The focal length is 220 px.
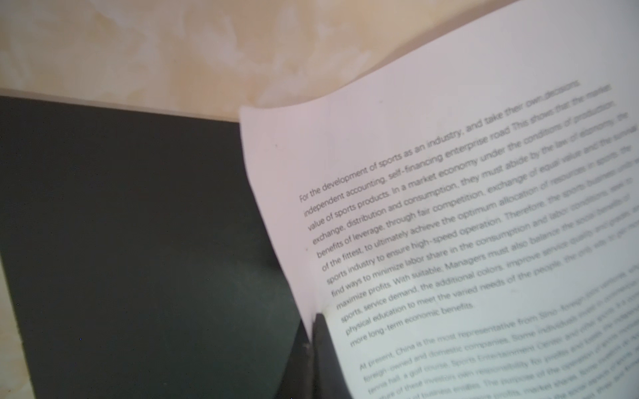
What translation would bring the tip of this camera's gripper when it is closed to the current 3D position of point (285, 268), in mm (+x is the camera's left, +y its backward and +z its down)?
(12, -17, -18)

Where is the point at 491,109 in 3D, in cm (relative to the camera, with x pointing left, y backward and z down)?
(-7.4, -9.2, -3.5)

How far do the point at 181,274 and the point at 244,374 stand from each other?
0.210ft

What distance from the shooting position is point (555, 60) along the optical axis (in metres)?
0.088

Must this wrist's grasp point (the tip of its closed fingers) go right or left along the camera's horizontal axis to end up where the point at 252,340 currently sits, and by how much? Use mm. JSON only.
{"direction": "left", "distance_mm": 31}

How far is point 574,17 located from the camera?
0.279 feet

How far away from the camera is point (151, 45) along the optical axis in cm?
9.4

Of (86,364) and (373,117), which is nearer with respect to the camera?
(373,117)

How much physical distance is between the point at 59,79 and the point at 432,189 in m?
0.169

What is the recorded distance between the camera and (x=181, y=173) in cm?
10.1

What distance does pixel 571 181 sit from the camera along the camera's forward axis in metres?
0.094

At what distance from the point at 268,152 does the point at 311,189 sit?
25 millimetres

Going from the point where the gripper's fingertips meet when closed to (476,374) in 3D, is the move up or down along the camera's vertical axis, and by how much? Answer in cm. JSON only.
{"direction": "down", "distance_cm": 3.1}

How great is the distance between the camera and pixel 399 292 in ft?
0.359

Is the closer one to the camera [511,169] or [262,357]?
[511,169]

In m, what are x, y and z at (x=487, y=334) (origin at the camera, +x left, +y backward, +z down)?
(-0.085, -0.108, 0.061)

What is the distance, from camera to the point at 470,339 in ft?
0.358

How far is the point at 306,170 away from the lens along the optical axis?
104 mm

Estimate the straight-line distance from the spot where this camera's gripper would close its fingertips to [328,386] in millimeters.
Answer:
36

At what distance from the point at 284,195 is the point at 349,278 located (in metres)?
0.051

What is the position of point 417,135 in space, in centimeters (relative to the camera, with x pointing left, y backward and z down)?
(-4.6, -9.6, -2.6)

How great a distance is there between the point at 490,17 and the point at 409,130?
0.049m

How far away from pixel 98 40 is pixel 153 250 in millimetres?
88

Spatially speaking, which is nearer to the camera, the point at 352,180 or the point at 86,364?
the point at 352,180

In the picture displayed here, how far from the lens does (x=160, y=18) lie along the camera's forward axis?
92 mm
